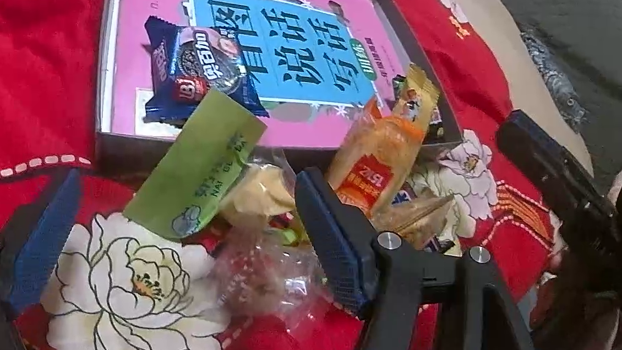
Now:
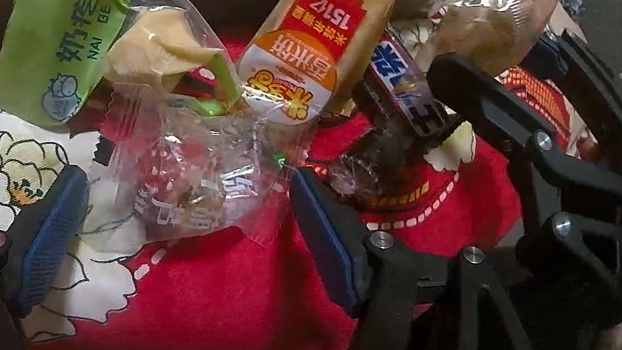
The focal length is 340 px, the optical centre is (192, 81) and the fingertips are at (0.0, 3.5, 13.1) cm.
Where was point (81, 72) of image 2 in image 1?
[204, 204]
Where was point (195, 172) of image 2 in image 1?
[270, 273]
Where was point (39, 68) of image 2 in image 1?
[174, 199]
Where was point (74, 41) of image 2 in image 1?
[206, 184]
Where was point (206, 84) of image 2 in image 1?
[288, 219]
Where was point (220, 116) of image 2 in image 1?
[294, 246]
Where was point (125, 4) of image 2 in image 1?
[243, 160]
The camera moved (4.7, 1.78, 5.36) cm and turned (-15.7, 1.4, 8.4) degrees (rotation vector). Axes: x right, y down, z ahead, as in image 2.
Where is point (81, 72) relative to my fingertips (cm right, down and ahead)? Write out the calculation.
In image 1: (204, 204)
Lens distortion: small
With the camera's turn undone = (204, 204) rotated by (15.7, -1.4, -8.4) degrees = (205, 104)
Parallax in x = 205 - 81 = 124 px
Pixels from centre = 205 - 192 = 13 px
Depth = (focal length · move right - pixels from centre · move ahead) / parallax = (340 · 4.7 - 13 · 5.36) / 124 = (1598 - 69.68) / 124 = 1528.32 / 124 = 12.3 cm
Right of the camera ≈ -4.2 cm
Down from the camera ≈ -0.3 cm
Offset = (right, down, depth) - fingertips = (-4.2, -0.3, 12.3) - (0.0, 3.5, 13.1) = (-4.2, -3.8, -0.8) cm
Between the fingers? no
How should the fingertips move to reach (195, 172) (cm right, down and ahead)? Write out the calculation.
In image 1: (270, 273)
Lens distortion: too large to triangulate
Depth ≈ 10.3 cm
Right of the camera = (x - centre x) · depth / focal length = (195 - 192) · 10.3 / 340 = 0.1 cm
Down from the camera = (y - centre y) · depth / focal length = (172 - 81) · 10.3 / 340 = 2.8 cm
Offset = (right, down, depth) - fingertips = (0.1, 2.8, 10.3) - (0.0, 3.5, 13.1) = (0.1, -0.7, -2.8) cm
Between the fingers? maybe
